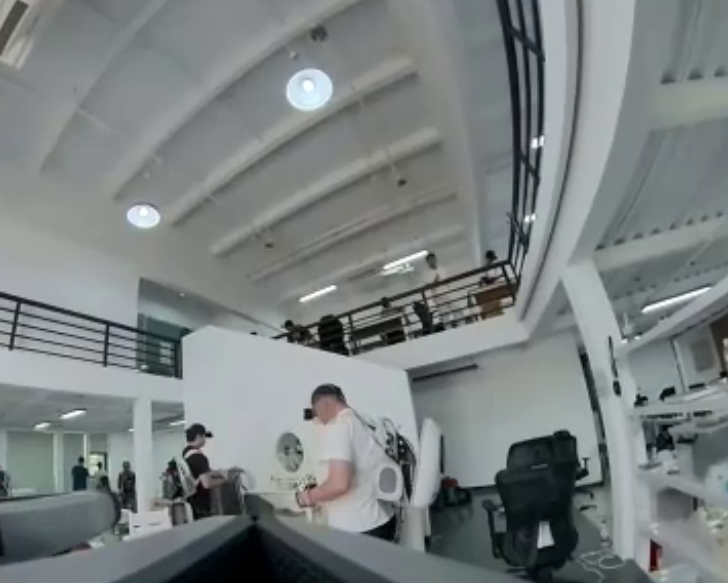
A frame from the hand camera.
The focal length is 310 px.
Looking through the camera, the spot at pixel (x=329, y=341) is about 6.34 m away.
In this image, the depth of the spot at pixel (x=206, y=317) is roughly 7.72 m.
The range from the camera to the spot at pixel (x=1, y=374) is 1.96 m.
The depth at the spot at pixel (x=261, y=315) is 8.26 m.
The spot at pixel (x=292, y=311) lies at roughly 9.77 m from the camera.
Subtracting the depth of the spot at pixel (x=491, y=389) from that of the spot at pixel (x=480, y=257) gives 2.43 m.
